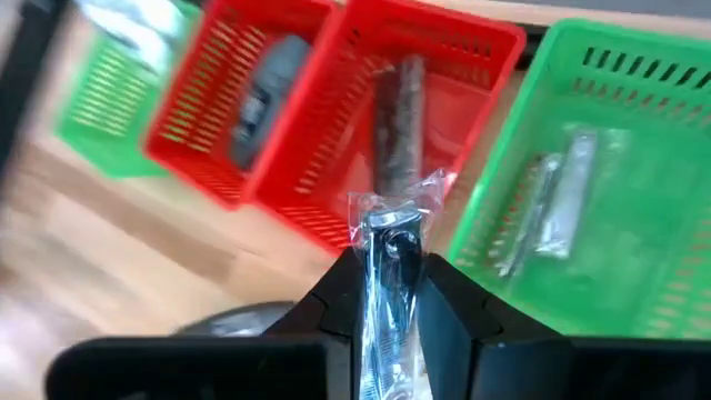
Operator: The surface at (291, 365) further away than the surface at (121, 43)? Return a boolean.
Robot: false
Operator: Estimate the distance that separates the surface at (127, 41) and the surface at (121, 43). (Unit: centimetres)
Robot: 1.0 cm or so.
Operator: Estimate the distance from the camera to the surface at (377, 247). (Unit: centimetres)
Robot: Somewhere near 9.3 cm.
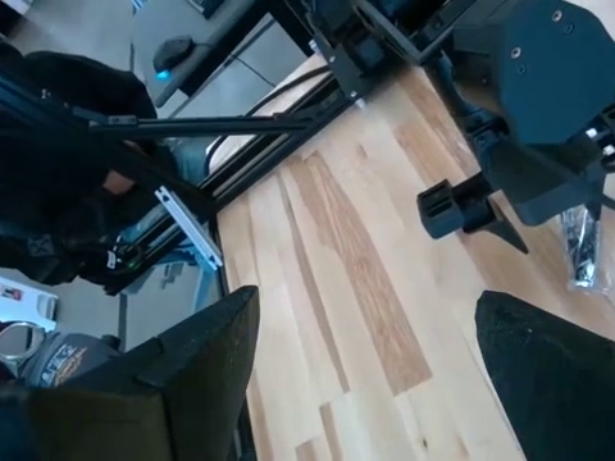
Operator: The surface at (188, 105) further away than the surface at (317, 398)? Return a boolean.
Robot: true
Operator: Estimate the distance that separates the surface at (595, 63) and the surface at (338, 19). (Unit: centimetres)
Robot: 38.1 cm or so.
Operator: Estimate the distance from the camera to the surface at (338, 19). (Unit: centimetres)
Robot: Somewhere near 51.5 cm.
